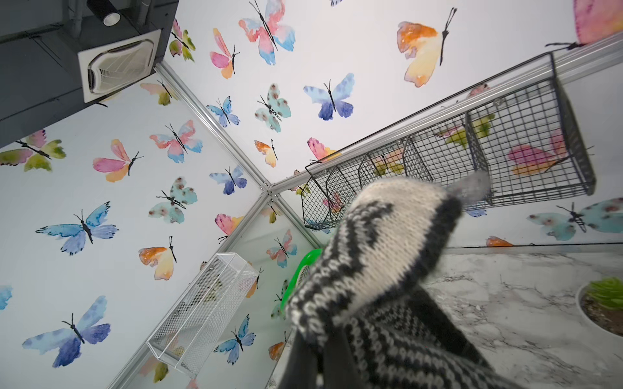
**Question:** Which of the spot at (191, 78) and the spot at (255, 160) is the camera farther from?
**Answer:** the spot at (255, 160)

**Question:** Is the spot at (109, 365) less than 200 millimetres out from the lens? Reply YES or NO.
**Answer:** NO

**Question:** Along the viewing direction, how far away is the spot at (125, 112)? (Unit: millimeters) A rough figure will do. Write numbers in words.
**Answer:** six hundred fifty-six millimetres

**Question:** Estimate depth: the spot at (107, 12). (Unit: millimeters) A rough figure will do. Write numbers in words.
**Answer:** one thousand eight hundred fifty-four millimetres

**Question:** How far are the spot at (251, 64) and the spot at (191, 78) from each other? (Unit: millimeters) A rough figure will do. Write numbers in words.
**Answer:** two hundred sixty-seven millimetres

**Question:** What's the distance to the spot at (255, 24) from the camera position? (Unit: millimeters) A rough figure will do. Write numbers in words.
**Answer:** five hundred eleven millimetres

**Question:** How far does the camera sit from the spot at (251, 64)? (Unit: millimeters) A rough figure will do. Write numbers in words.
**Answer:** five hundred eighty-eight millimetres

